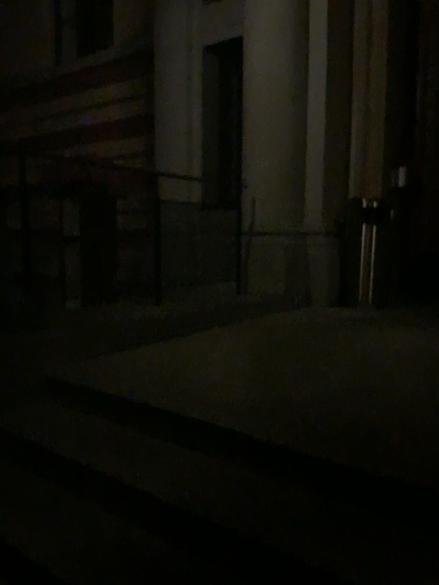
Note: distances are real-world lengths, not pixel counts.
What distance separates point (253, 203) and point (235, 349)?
2.11m

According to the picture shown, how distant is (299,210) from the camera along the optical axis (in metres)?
4.87

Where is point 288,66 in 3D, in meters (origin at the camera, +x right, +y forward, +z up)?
(0.66, 4.66, 2.08)

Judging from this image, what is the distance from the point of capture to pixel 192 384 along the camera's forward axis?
229 centimetres

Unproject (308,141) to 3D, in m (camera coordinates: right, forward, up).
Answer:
(0.87, 4.77, 1.40)

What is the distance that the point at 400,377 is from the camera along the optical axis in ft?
7.99

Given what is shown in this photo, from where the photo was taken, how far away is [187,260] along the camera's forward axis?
411 cm

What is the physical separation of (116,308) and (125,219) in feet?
2.22

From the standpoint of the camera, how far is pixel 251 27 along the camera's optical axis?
14.9ft

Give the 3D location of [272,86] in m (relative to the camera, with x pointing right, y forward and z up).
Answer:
(0.50, 4.62, 1.87)

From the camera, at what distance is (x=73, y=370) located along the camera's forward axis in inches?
100

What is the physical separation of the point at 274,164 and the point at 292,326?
181 cm

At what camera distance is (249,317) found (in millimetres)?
3895

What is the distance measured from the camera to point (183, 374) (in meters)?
2.46

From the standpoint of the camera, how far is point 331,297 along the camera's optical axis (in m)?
4.67
